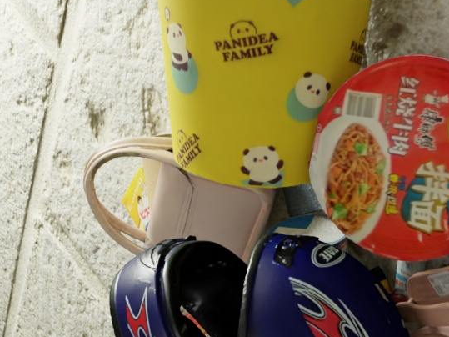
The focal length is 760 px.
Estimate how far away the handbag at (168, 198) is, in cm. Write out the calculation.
Endpoints: (85, 163), (253, 250)
Real size ≈ 23.5 cm
Apparent size = √((253 − 85)² + (250 − 163)²) = 189 px
Distance from the camera = focal length × real size / apparent size = 760 × 23.5 / 189 = 94.5 cm
